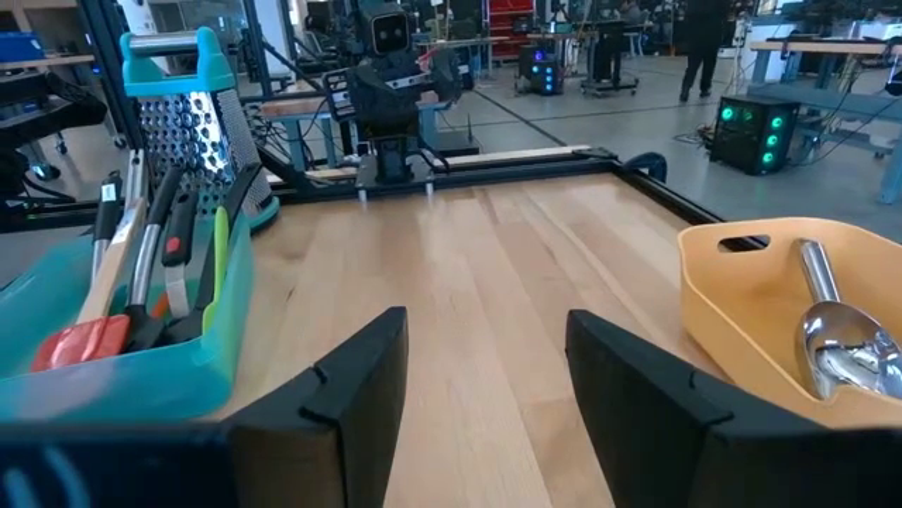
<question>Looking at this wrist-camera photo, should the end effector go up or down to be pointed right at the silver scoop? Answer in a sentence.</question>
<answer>Go down.</answer>
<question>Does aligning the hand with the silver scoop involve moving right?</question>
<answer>Yep</answer>
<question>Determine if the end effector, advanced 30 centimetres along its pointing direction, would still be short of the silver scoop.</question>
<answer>Nope</answer>
